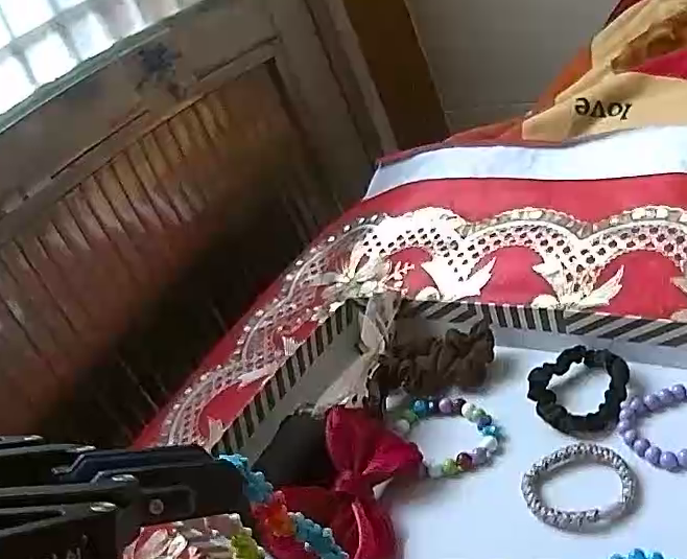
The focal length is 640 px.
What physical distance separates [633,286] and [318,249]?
337 mm

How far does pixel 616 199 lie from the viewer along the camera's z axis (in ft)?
1.560

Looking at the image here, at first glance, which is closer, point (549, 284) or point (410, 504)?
point (410, 504)

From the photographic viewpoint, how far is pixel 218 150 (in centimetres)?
76.3

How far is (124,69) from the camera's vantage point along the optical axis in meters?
0.652

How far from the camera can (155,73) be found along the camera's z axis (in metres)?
0.680

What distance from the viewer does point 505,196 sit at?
54.7cm

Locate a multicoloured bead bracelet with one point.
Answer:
(285,540)

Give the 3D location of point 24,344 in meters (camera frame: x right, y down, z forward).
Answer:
(-0.322, 0.047, 0.590)

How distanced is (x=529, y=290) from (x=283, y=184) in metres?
0.448

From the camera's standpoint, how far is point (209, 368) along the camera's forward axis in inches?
23.34

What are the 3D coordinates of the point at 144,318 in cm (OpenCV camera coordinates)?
(-22.2, 3.5, 69.7)

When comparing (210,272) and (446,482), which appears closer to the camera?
(446,482)

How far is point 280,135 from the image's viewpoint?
83.0 centimetres

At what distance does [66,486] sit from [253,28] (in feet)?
2.347

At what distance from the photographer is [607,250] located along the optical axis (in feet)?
1.472

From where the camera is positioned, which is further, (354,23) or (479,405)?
(354,23)

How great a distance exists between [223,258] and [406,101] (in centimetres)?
37.3
